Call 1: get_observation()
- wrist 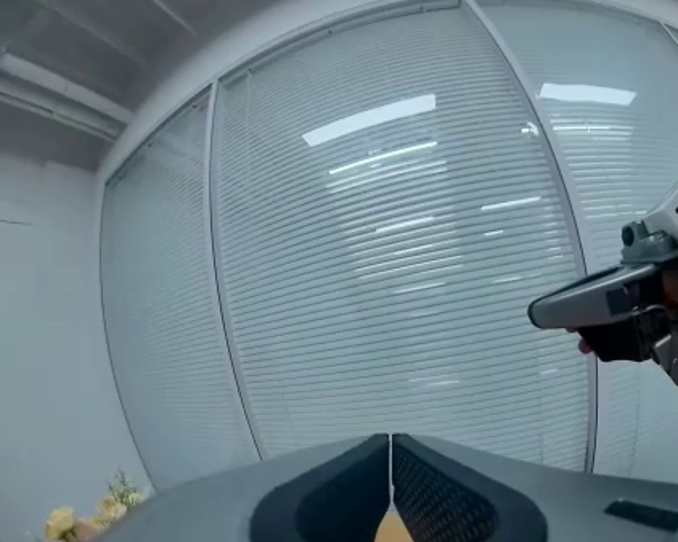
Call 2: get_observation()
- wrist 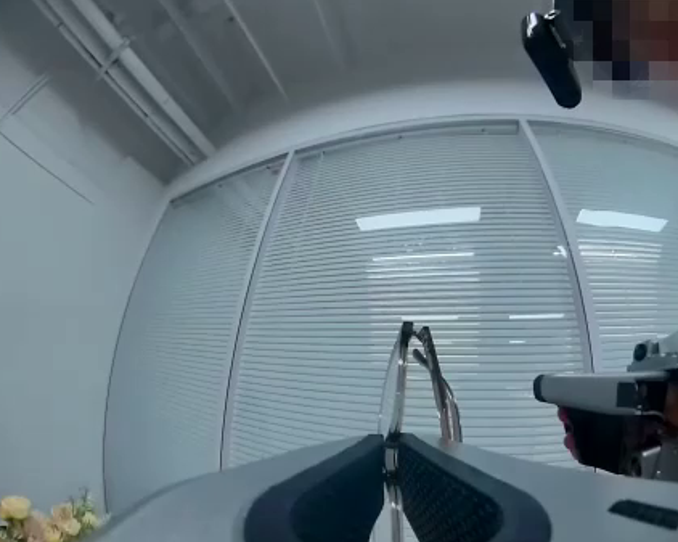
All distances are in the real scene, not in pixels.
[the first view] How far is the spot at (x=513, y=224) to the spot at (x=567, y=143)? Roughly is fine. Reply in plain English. Straight-line distance, the spot at (x=513, y=224) to the spot at (x=567, y=143): 32 centimeters.
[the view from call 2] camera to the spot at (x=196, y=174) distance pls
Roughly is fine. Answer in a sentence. In camera coordinates, the spot at (x=196, y=174) has a depth of 169 centimeters.
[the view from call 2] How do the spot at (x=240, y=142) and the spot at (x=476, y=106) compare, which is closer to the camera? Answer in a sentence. Of the spot at (x=240, y=142) and the spot at (x=476, y=106), nearest the camera position is the spot at (x=476, y=106).
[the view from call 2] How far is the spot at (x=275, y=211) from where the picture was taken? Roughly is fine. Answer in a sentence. The camera sees the spot at (x=275, y=211) at a depth of 108 centimeters.
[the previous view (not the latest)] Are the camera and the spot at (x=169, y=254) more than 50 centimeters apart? yes
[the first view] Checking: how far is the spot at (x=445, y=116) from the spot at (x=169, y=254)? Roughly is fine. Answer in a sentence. The spot at (x=445, y=116) and the spot at (x=169, y=254) sit about 112 centimeters from each other.
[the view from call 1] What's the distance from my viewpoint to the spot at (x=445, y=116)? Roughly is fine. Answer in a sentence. The spot at (x=445, y=116) has a depth from the camera of 62 centimeters.
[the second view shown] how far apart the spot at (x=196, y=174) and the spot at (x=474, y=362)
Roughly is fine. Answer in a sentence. As the crow flies, the spot at (x=196, y=174) to the spot at (x=474, y=362) is 204 centimeters.
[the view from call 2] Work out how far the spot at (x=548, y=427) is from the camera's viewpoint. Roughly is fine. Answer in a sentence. The camera is separated from the spot at (x=548, y=427) by 36 centimeters.
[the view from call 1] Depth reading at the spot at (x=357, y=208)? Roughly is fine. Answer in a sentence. The distance from the camera to the spot at (x=357, y=208) is 69 centimeters.
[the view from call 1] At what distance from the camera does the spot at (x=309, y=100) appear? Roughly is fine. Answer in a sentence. Along the camera's viewing axis, the spot at (x=309, y=100) is 81 centimeters out.
